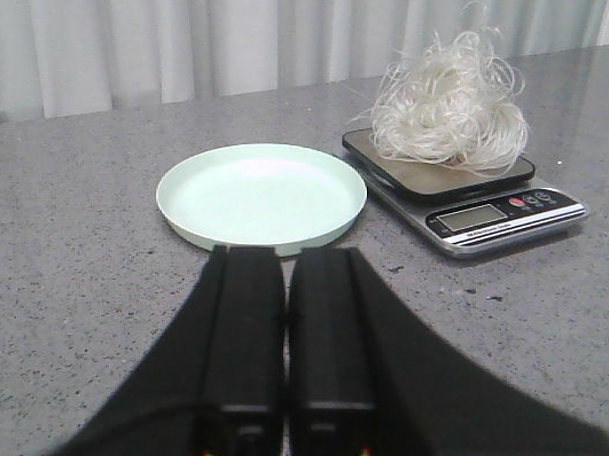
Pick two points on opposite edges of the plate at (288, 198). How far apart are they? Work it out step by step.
Real size ≈ 18.0 cm
Edge pixels: (157, 188), (362, 207)
Apparent size = √((362 - 157)² + (207 - 188)²) = 206 px
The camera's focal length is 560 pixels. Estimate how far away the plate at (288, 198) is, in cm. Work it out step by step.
Depth = focal length × real size / apparent size = 560 × 18.0 / 206 = 48.9 cm
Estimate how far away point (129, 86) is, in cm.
75.2
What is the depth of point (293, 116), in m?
0.727
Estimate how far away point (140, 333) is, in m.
0.360
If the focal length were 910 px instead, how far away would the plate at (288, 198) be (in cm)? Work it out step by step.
Depth = focal length × real size / apparent size = 910 × 18.0 / 206 = 79.5 cm
